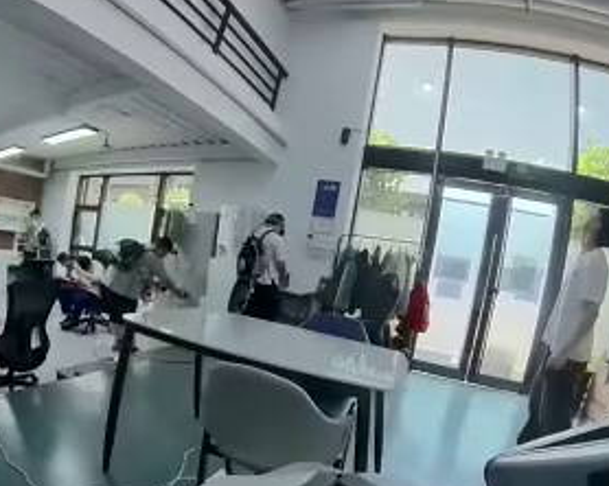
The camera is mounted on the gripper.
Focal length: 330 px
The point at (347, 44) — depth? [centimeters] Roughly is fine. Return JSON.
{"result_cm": 430}
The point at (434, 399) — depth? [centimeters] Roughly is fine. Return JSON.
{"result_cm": 280}
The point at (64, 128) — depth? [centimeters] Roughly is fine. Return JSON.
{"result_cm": 385}
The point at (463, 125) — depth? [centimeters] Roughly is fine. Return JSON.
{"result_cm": 389}
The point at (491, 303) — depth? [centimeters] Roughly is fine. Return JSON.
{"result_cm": 347}
